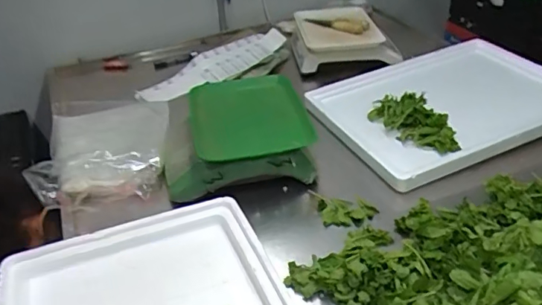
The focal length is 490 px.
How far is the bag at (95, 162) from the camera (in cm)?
102.8
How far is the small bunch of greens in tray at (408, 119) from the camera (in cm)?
105.7
